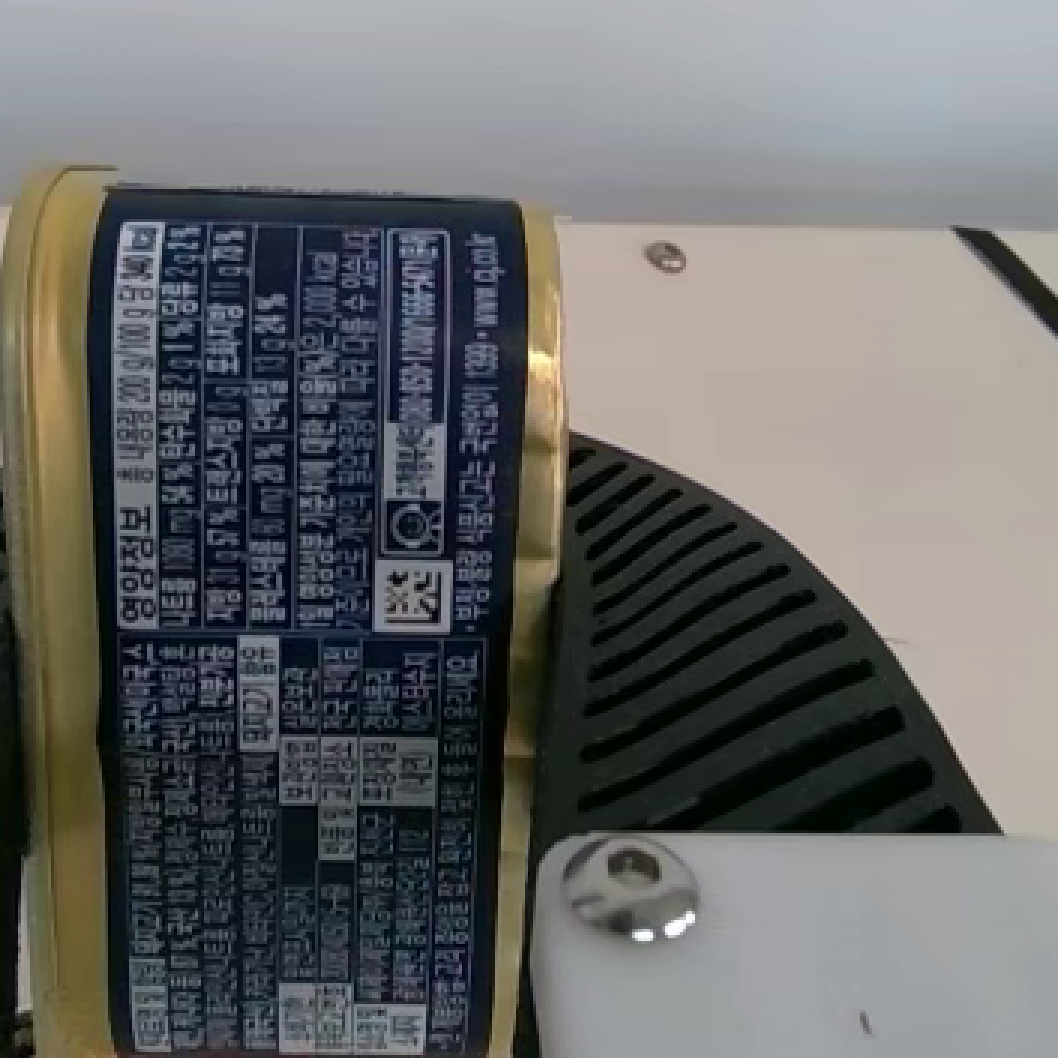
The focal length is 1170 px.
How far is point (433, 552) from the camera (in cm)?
10.2
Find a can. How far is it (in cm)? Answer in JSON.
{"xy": [283, 406], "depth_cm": 9.9}
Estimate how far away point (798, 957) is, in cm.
6.2
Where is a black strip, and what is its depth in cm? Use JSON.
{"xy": [990, 247], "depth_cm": 46.9}
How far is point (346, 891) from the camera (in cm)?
10.8
